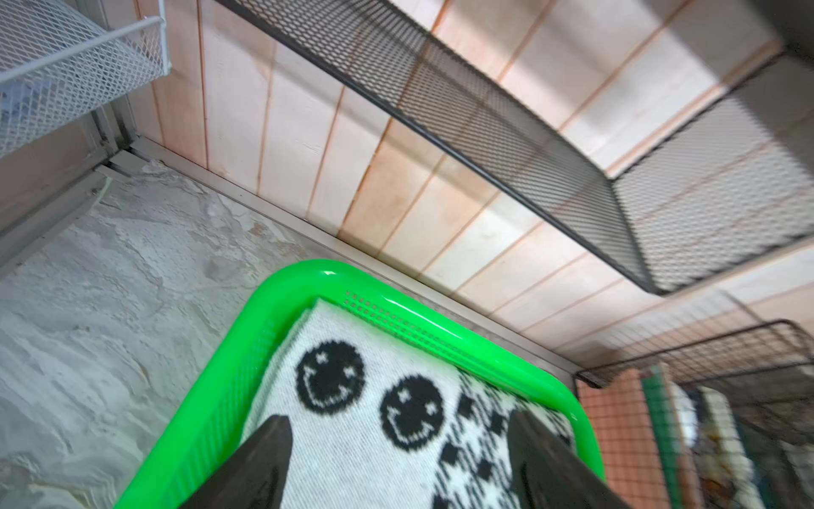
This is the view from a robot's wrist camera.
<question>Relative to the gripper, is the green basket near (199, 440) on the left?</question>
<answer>Yes.</answer>
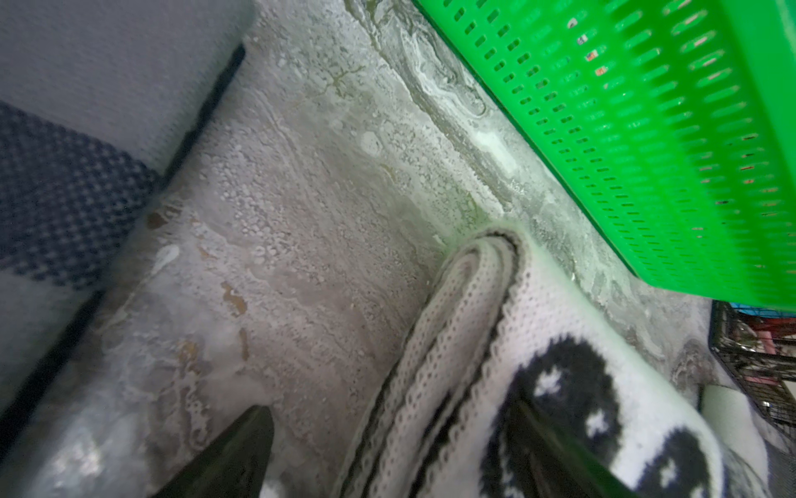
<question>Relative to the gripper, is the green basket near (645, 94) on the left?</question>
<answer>No.</answer>
